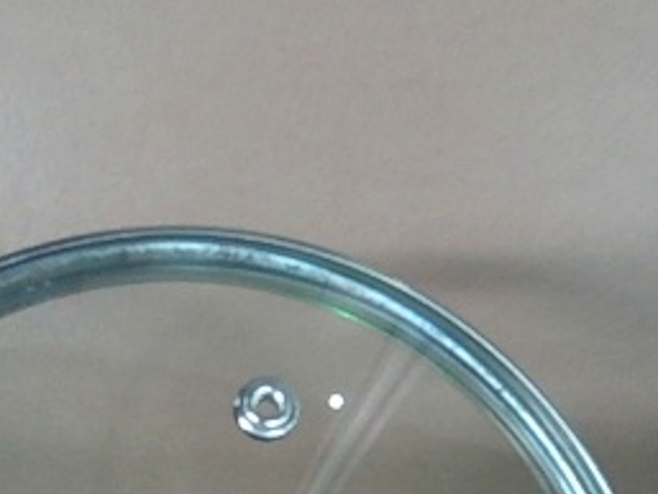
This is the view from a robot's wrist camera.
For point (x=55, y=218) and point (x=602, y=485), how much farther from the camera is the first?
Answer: 0.121 m, approximately.
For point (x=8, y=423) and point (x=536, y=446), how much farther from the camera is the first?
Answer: 0.114 m, approximately.
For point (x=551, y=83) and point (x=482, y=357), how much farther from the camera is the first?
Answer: 0.109 m, approximately.
